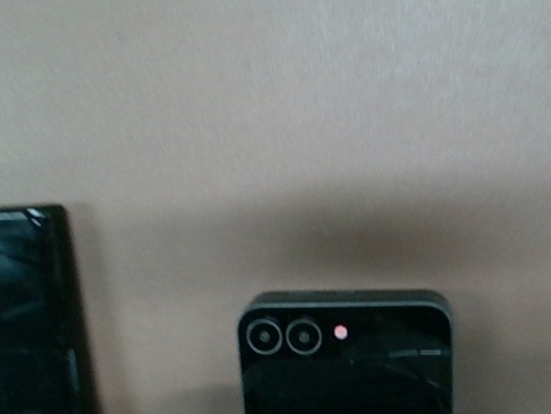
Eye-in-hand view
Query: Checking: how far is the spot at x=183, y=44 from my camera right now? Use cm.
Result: About 18.5 cm.
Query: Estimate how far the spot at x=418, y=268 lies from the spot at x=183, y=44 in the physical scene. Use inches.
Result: About 4.2 in.
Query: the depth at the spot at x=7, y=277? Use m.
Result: About 0.200 m.
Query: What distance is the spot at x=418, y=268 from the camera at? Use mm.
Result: About 179 mm.
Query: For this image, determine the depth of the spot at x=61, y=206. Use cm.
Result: About 20.3 cm.
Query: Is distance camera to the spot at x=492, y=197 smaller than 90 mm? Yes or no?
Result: No.
